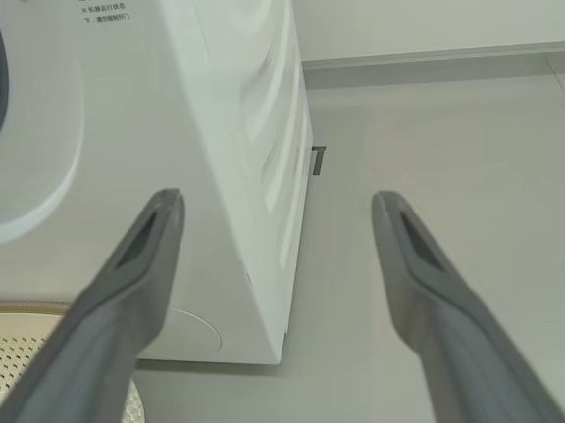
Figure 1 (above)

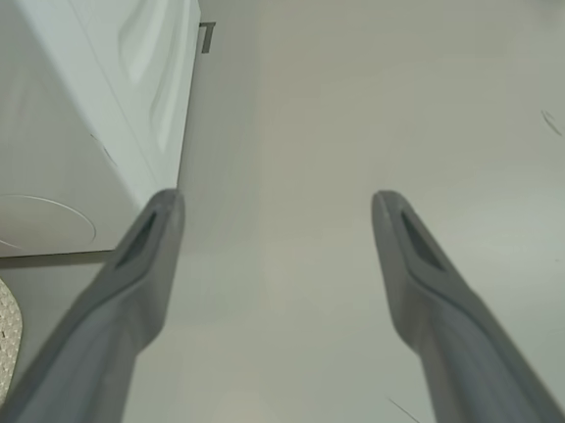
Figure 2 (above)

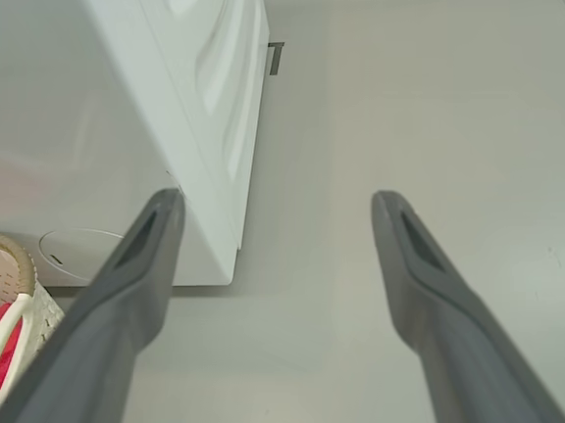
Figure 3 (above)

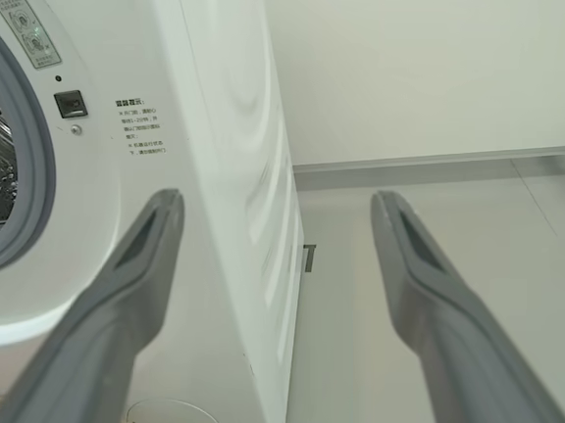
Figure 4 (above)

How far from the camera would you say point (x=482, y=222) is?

about 88.0 centimeters

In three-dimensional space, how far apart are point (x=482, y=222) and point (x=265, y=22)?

about 53.1 centimeters

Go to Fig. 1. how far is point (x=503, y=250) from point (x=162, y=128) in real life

about 47.0 centimeters

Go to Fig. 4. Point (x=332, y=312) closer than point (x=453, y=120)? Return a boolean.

true

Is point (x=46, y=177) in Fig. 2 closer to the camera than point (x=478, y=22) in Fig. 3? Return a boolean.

true

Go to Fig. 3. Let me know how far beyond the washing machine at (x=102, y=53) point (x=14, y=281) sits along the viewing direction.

about 15.4 centimeters

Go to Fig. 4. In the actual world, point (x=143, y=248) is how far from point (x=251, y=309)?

about 38.8 centimeters

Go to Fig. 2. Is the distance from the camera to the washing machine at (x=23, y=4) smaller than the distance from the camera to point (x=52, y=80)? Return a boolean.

true

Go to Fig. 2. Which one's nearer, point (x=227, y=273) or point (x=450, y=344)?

point (x=450, y=344)

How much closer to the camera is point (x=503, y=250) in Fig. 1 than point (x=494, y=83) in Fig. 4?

25.0 centimeters

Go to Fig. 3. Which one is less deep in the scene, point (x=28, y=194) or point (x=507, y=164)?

point (x=28, y=194)

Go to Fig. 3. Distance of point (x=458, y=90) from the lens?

about 59.1 centimeters

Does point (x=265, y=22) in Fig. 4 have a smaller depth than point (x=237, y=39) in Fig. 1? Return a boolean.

false

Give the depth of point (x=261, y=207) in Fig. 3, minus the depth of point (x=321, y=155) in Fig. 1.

-27.0 centimeters

